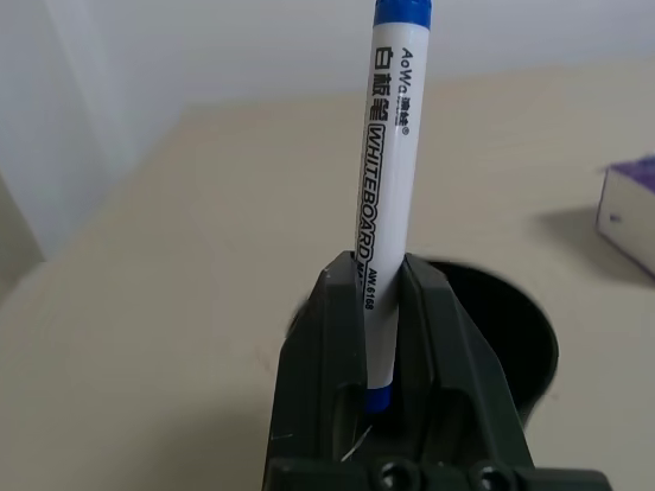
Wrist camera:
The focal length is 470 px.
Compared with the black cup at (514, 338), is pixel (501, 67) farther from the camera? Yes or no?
yes
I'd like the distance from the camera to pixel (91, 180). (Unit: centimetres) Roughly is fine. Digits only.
108
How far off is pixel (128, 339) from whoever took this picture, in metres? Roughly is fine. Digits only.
0.36
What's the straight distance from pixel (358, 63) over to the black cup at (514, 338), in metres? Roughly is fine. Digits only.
0.89
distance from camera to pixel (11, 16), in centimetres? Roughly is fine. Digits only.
88
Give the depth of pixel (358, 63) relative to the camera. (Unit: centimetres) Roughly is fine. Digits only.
95
